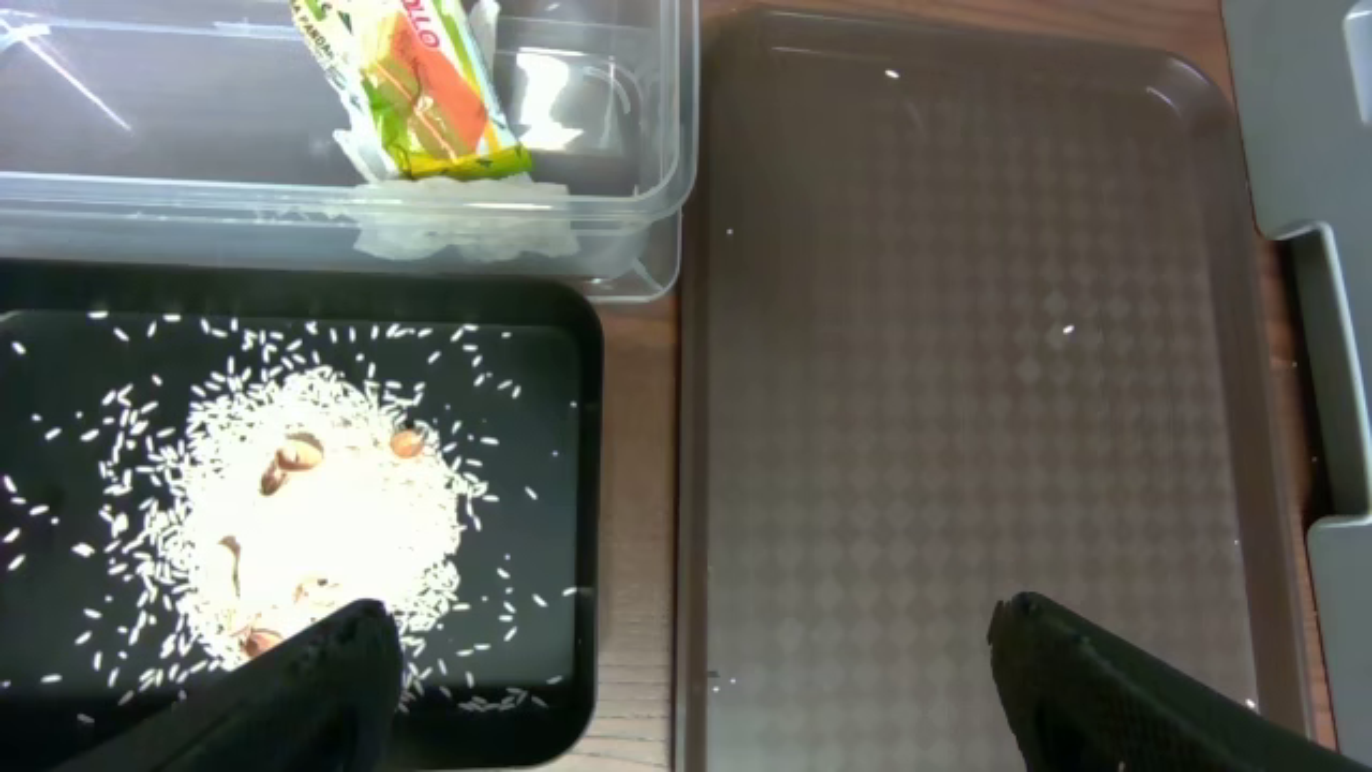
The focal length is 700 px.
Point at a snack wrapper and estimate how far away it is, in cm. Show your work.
Position in the image: (393, 46)
Endpoints: (348, 109), (481, 59)
Apparent size = √((481 - 348)² + (109 - 59)²) = 142 px
True size ≈ 5.5 cm
Distance = focal length × true size / apparent size = 700 × 5.5 / 142 = 27.1 cm
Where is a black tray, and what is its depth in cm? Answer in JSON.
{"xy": [78, 363], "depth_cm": 29.2}
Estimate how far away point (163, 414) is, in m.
0.293
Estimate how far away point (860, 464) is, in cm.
32.8
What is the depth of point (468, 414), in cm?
30.9
